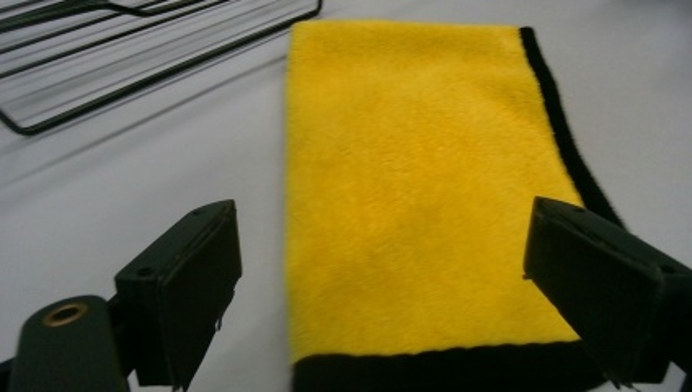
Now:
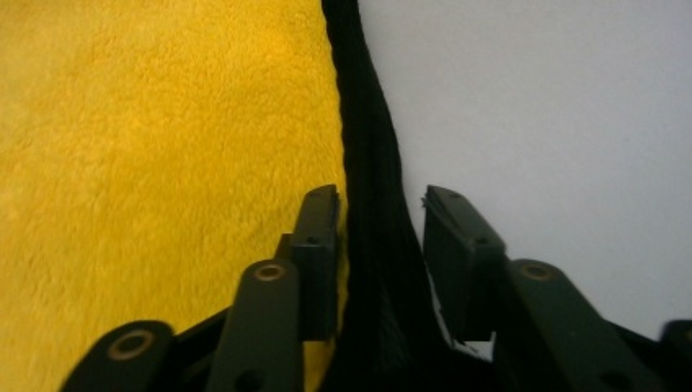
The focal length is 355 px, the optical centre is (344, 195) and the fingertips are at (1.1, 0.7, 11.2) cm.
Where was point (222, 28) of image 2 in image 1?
[460, 94]
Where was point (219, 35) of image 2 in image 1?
[460, 97]
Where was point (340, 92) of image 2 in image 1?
[558, 146]
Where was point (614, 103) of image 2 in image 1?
out of view
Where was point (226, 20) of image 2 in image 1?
[461, 89]
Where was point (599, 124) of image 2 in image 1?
out of view
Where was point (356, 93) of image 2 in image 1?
[568, 149]
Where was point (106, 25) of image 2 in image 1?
[378, 81]
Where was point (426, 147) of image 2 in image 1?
[611, 191]
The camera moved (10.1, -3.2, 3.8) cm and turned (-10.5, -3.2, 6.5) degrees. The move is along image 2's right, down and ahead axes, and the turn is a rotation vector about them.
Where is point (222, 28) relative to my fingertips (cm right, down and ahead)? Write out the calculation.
Match in image 1: (460, 94)
Lens distortion: small
Corrected for the turn = (460, 94) rotated by (10.5, 3.2, -6.5) degrees = (475, 1)
Disparity in x = 475 - 222 = 253 px
Pixels from centre = 475 - 344 = 131 px
Depth = (focal length * move right - pixels from centre * move ahead) / disparity = (355 * 10.1 - 131 * 3.8) / 253 = (3585.5 - 497.8) / 253 = 3087.7 / 253 = 12.2 cm
Right of the camera = (x - centre x) * depth / focal length = (222 - 344) * 12.2 / 355 = -4.2 cm
Down from the camera = (y - centre y) * depth / focal length = (28 - 195) * 12.2 / 355 = -5.7 cm
From the fingertips = (right, down, depth) - fingertips = (-4.2, -5.7, 12.2) - (1.1, 0.7, 11.2) = (-5.3, -6.4, 1.0) cm
Is that point where the fingertips would close? no
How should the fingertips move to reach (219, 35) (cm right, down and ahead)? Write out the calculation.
Match in image 1: (460, 97)
Lens distortion: small
Corrected for the turn = (460, 97) rotated by (10.5, 3.2, -6.5) degrees = (475, 4)
Disparity in x = 475 - 219 = 256 px
Pixels from centre = 475 - 344 = 131 px
Depth = (focal length * move right - pixels from centre * move ahead) / disparity = (355 * 10.1 - 131 * 3.8) / 256 = (3585.5 - 497.8) / 256 = 3087.7 / 256 = 12.1 cm
Right of the camera = (x - centre x) * depth / focal length = (219 - 344) * 12.1 / 355 = -4.3 cm
Down from the camera = (y - centre y) * depth / focal length = (35 - 195) * 12.1 / 355 = -5.5 cm
From the fingertips = (right, down, depth) - fingertips = (-4.3, -5.5, 12.1) - (1.1, 0.7, 11.2) = (-5.4, -6.2, 0.9) cm
Is that point where the fingertips would close? no
